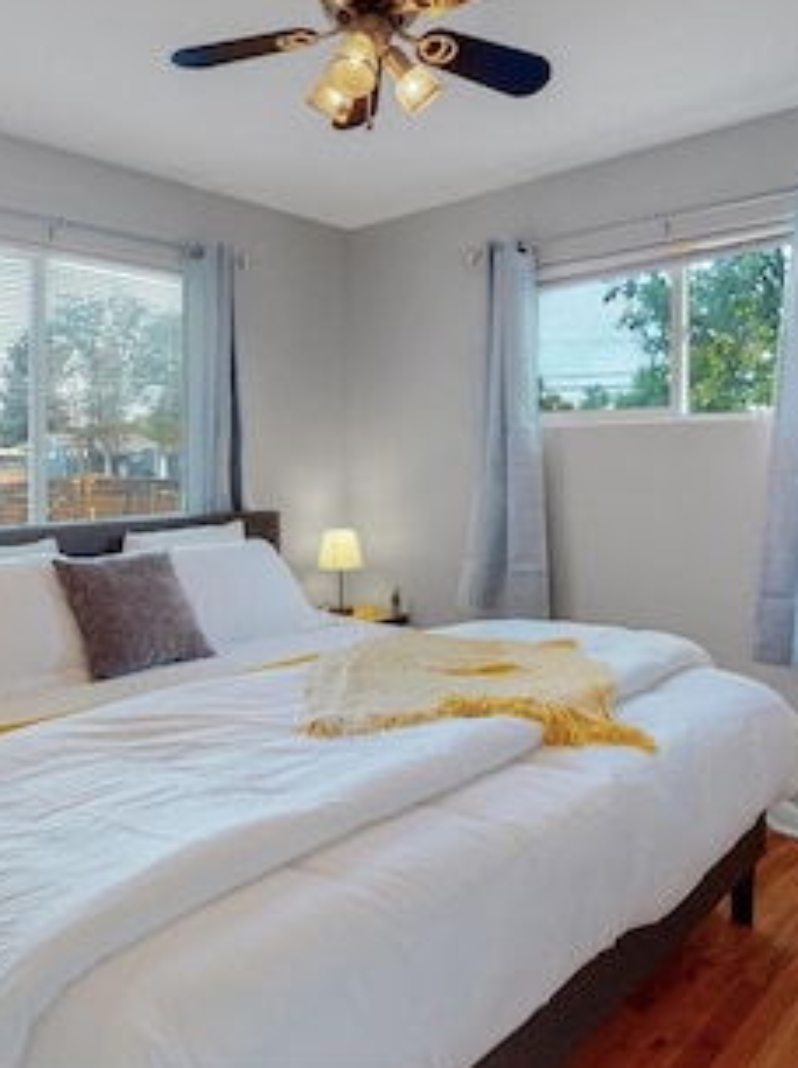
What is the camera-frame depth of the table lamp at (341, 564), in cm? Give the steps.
Opposite edges: (340, 526), (340, 611)
Physical size across the line of sight ≈ 39.8 cm
Apparent size = 611 - 526 = 85 px
Focal length ≈ 860 px
Distance from the camera = focal length · physical size / apparent size = 860 · 39.8 / 85 = 402.7 cm
